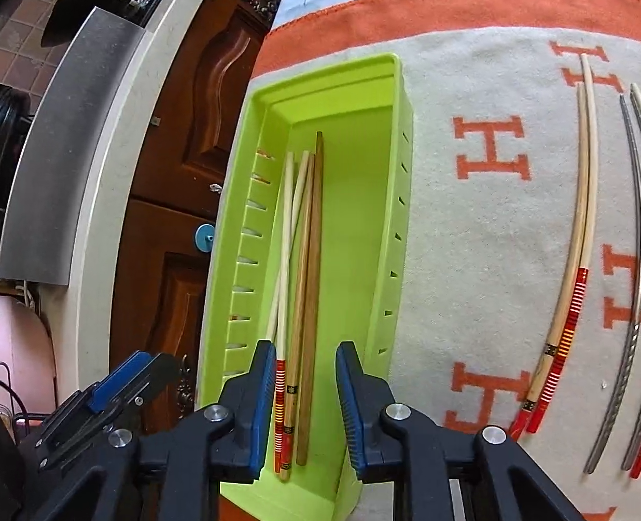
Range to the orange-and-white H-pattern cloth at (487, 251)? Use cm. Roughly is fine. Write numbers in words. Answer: Sixteen centimetres
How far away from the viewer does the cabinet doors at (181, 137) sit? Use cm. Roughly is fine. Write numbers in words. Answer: Thirty-four centimetres
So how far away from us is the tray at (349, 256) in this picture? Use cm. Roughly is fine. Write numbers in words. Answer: Twenty centimetres
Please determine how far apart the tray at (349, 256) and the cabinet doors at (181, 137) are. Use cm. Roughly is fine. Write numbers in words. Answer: Twenty-eight centimetres
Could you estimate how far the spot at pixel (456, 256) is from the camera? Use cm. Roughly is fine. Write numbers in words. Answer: Seventeen centimetres
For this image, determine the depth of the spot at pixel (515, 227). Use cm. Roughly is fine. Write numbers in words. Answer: Fifteen centimetres
